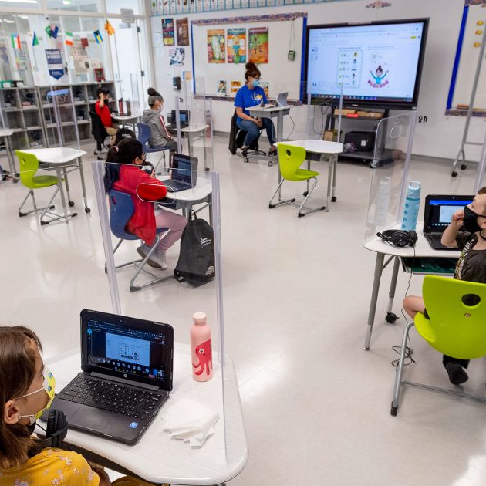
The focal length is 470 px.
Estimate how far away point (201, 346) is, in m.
1.52
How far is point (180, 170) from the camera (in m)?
2.88
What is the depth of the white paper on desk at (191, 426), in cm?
134.2
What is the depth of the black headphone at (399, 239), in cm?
270.7
